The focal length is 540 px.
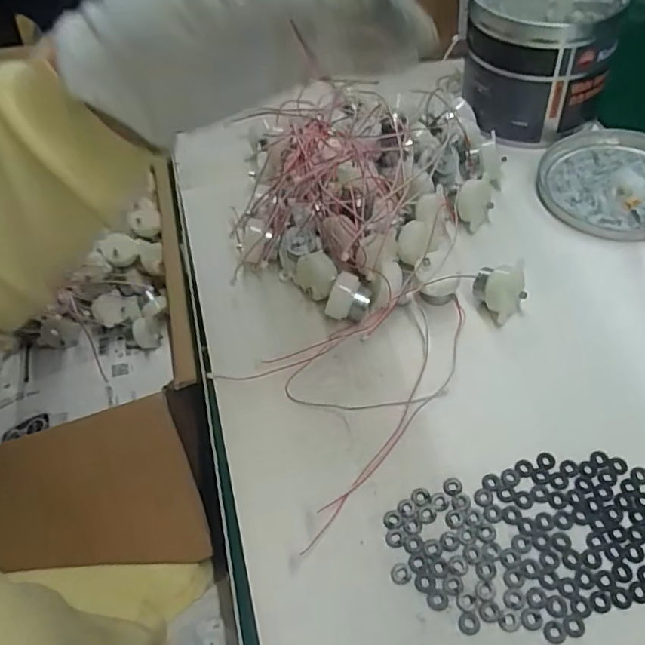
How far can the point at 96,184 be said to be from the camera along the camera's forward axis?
0.945 feet

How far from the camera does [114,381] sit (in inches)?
22.23

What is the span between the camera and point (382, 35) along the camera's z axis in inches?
10.30

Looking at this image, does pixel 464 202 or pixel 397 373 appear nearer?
pixel 397 373

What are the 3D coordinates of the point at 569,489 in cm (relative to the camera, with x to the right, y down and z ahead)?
(13.9, 9.4, 27.9)

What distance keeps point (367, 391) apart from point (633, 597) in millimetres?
186

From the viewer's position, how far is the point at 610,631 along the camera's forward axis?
23.1 cm

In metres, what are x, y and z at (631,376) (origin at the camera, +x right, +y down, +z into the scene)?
(0.201, 0.035, 0.323)

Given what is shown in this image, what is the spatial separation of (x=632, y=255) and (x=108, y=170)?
34.4 cm

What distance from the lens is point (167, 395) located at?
438mm

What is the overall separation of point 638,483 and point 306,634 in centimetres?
19.7

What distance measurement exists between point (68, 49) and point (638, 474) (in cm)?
34.3

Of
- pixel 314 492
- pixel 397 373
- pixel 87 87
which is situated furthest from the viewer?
pixel 397 373

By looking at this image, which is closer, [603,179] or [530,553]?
[530,553]

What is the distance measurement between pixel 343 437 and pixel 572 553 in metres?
0.142

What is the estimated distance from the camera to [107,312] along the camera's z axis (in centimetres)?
58.5

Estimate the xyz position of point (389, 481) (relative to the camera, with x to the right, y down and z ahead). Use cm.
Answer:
(3.9, 9.2, 29.8)

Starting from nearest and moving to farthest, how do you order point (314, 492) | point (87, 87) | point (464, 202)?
point (87, 87) < point (314, 492) < point (464, 202)

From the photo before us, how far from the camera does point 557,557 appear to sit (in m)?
0.257

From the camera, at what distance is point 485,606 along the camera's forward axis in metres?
0.248

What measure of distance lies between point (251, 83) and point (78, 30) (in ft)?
0.227

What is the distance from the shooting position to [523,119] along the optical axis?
1.529 ft

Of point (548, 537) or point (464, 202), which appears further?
point (464, 202)
